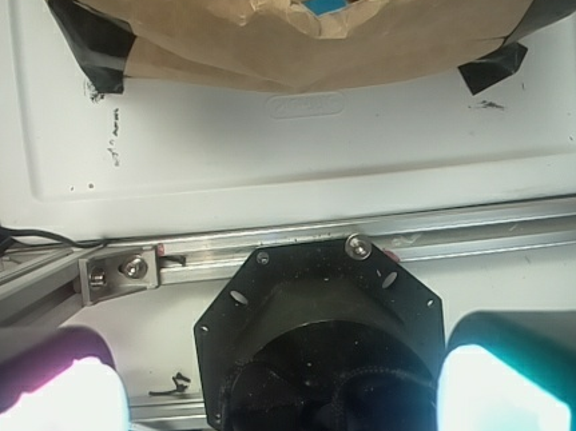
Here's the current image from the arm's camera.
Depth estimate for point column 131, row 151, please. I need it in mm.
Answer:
279 mm
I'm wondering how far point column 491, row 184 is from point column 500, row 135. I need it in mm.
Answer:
31 mm
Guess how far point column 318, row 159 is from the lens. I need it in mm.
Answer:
277 mm
